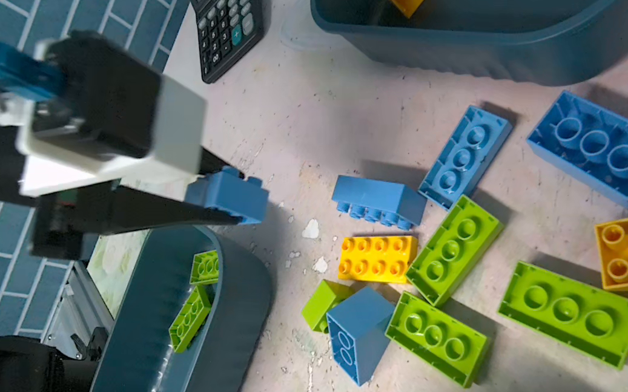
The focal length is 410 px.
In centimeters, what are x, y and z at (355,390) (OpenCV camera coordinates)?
(3.1, 13.4, 28.2)

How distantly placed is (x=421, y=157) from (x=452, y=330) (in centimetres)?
12.5

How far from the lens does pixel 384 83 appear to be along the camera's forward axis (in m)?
0.362

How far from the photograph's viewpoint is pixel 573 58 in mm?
213

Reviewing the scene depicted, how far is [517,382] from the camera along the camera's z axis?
21.1 cm

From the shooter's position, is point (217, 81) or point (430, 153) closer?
point (430, 153)

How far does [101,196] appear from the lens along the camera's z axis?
0.199 metres

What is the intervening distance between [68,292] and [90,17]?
0.436 meters

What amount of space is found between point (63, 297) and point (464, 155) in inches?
30.58

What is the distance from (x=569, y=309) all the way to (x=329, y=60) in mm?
311

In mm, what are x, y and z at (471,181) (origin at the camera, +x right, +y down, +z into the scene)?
(104, -8, 262)

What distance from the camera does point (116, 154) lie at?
0.474 feet

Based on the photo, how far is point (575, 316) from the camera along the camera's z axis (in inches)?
7.60

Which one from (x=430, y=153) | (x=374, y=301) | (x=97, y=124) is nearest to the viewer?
(x=97, y=124)

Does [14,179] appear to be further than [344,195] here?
No

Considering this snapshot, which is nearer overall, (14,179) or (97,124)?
(97,124)

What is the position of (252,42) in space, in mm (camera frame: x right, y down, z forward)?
(-71, -170, 533)

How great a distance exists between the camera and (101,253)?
71.1 cm

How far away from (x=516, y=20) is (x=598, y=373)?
21.9cm

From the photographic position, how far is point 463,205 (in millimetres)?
260

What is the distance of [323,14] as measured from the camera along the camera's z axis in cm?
34.6

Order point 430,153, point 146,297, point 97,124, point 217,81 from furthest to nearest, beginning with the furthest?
point 217,81
point 146,297
point 430,153
point 97,124

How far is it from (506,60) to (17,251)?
803 millimetres
